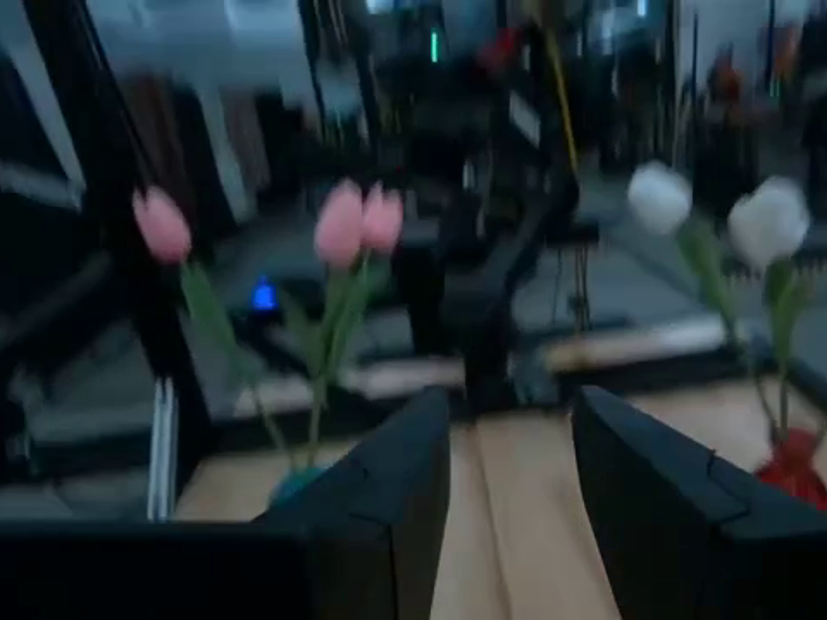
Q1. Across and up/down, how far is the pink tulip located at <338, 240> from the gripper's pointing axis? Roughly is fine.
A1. Left 0.09m / down 0.03m

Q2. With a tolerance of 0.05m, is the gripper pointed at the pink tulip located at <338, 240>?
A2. Nope

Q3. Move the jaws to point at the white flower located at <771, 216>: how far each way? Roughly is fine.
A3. Right 0.15m / up 0.00m

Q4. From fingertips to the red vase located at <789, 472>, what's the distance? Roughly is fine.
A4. About 0.39m

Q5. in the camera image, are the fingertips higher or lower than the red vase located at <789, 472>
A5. Higher

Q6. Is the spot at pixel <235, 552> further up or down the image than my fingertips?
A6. Down

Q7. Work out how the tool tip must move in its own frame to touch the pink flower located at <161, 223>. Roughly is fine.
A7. Left 0.24m / down 0.03m / forward 0.33m

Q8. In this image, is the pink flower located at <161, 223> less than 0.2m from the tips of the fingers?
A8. Nope

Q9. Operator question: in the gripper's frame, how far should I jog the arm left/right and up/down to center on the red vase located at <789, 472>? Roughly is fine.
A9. Right 0.23m / down 0.20m

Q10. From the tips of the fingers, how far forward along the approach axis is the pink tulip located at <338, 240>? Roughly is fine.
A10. About 0.27m

